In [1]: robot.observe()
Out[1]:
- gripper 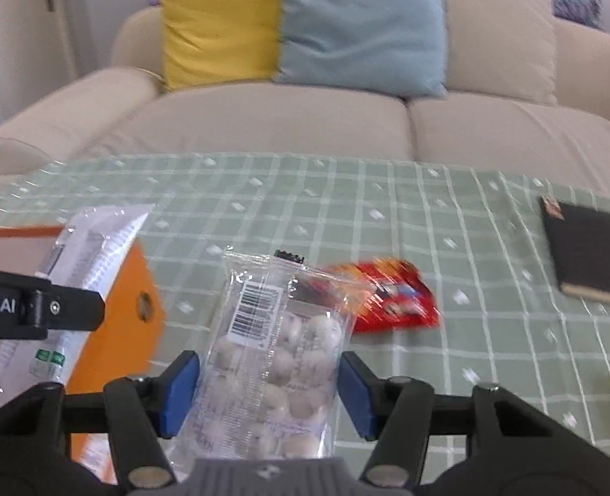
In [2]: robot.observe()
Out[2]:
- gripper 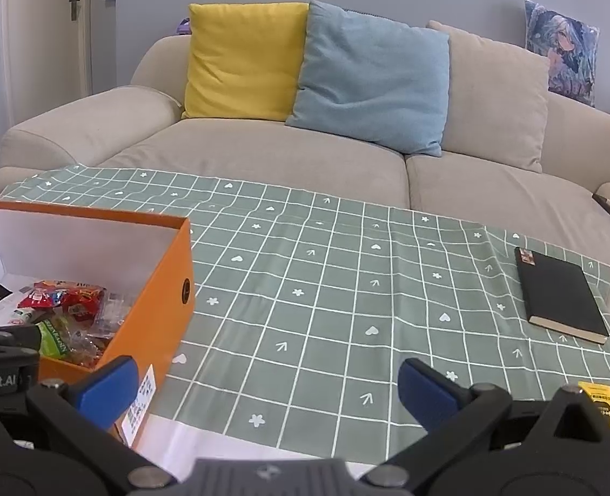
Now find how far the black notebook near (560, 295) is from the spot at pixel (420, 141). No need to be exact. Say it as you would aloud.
sixty-three centimetres
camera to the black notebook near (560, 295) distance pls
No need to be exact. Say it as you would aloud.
fifty-four centimetres
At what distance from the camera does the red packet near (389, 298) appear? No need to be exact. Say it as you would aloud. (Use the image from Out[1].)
thirty-seven centimetres
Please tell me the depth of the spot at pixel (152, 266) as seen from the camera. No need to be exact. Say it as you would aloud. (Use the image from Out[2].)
forty-three centimetres
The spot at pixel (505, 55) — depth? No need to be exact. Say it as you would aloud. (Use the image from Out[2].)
one hundred seven centimetres
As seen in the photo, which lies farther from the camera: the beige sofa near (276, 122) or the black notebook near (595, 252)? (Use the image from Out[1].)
the beige sofa
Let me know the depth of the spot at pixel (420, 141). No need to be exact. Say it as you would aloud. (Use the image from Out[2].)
one hundred five centimetres
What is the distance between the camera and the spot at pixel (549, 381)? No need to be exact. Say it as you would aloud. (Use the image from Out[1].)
thirty-one centimetres
